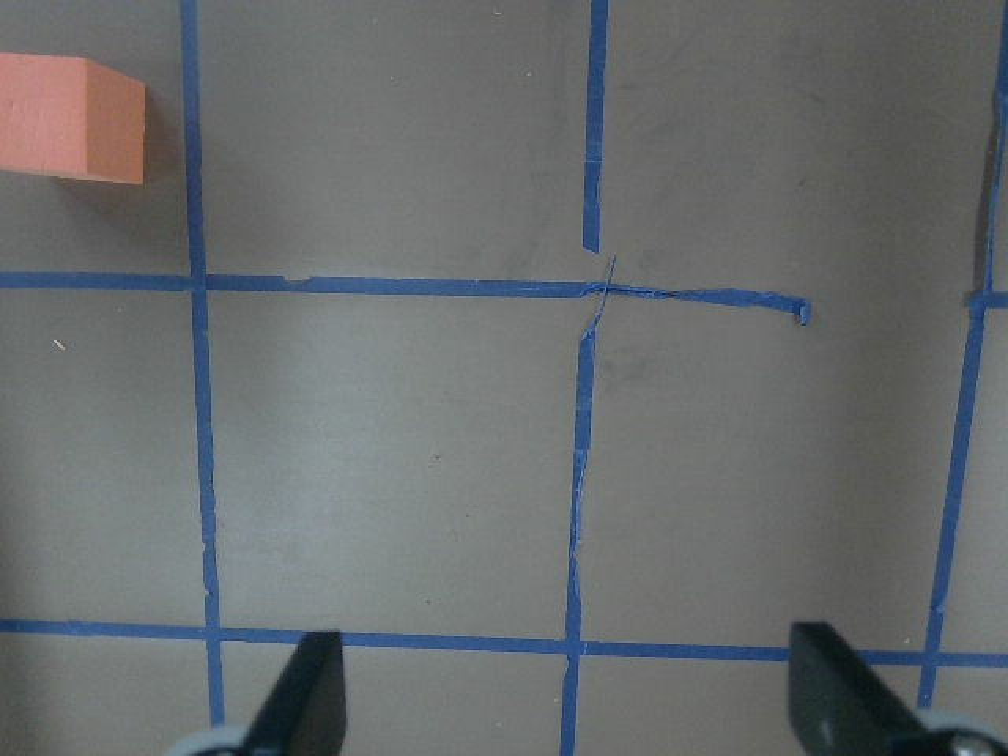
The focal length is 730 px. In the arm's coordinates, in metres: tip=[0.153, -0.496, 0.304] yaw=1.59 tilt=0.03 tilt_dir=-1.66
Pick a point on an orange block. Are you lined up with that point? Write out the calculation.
Orange block: pixel (71, 114)
Where the gripper would land: (543, 423)
Gap right in the picture ≈ -0.246 m
Gap up in the picture ≈ 0.181 m
Picture right, in the arm's axes = (cos(yaw), sin(yaw)) = (cos(1.59), sin(1.59)) = (-0.019, 1.000)
Picture up, in the arm's axes = (-sin(yaw), cos(yaw)) = (-1.000, -0.019)
Move = gap right × picture right + gap up × picture up = -0.246 × (-0.019, 1.000) + 0.181 × (-1.000, -0.019) = (-0.176, -0.249) m
Goal = tip + move = (0.153, -0.496) + (-0.176, -0.249) = (-0.023, -0.745) m
Length of the move = √((-0.176)² + (-0.249)²) = 0.305 m
Lined up (within 0.02 m)? 0.305 ≥ 0.02, so no
